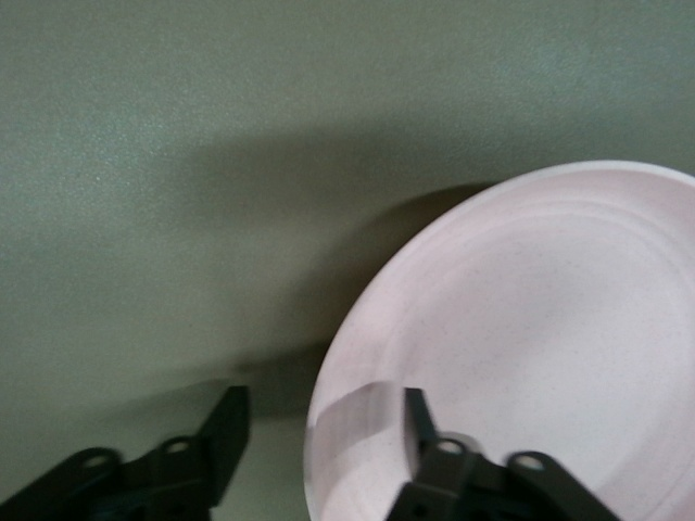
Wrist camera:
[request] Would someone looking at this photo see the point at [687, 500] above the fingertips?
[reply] no
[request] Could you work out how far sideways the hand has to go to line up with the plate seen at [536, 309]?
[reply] 8.5 centimeters right
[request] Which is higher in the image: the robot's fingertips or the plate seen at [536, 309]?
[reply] the plate seen at [536, 309]
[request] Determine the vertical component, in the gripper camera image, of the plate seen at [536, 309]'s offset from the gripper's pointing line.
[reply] 4.4 centimeters up
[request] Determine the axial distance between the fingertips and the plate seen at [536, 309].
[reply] roughly 0.8 centimeters
